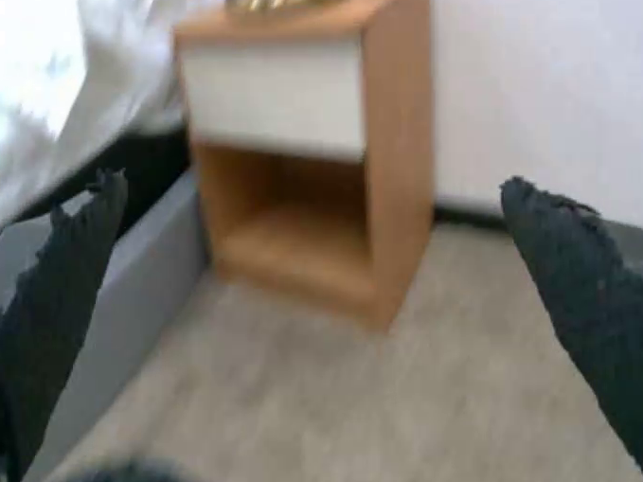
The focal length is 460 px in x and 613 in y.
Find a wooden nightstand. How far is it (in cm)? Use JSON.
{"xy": [311, 103], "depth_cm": 73.1}
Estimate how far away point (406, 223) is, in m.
0.878
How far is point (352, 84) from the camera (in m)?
0.683
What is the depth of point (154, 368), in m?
0.862
